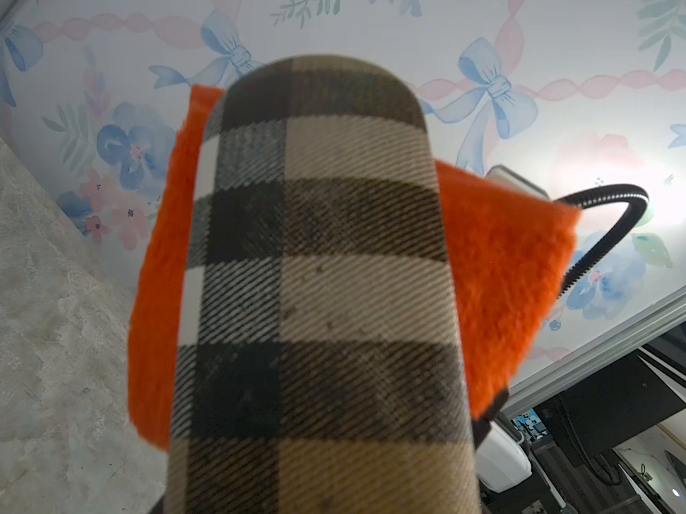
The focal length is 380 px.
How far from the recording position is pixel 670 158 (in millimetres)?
631

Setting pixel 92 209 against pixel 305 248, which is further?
pixel 92 209

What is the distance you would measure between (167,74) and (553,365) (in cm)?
83.3

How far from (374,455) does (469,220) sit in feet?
0.229

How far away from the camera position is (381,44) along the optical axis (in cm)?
59.8

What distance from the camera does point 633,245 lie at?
671 mm

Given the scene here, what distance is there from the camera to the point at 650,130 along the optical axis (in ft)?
2.030

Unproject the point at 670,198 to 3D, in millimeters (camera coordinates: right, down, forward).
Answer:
(522, -87, 649)

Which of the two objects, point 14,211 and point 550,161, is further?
point 550,161

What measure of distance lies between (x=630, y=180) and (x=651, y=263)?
14.8 cm

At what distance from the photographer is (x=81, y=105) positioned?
2.041ft

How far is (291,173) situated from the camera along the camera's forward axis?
3.43 inches

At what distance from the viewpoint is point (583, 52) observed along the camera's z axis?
1.939 ft

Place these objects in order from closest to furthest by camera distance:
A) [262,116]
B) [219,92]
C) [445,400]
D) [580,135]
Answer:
[445,400], [262,116], [219,92], [580,135]

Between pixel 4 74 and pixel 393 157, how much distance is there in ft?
2.667

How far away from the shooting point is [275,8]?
59.2 centimetres

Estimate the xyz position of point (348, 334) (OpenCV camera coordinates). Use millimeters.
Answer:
(1, 14, 74)

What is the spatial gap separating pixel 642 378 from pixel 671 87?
50.9 centimetres

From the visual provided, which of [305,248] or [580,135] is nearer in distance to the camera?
[305,248]

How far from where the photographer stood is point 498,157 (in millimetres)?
631

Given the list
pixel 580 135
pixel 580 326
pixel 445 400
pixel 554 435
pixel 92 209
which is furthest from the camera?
pixel 554 435

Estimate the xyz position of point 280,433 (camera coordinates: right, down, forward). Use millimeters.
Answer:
(-12, 30, 67)

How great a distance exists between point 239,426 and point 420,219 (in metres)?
0.055
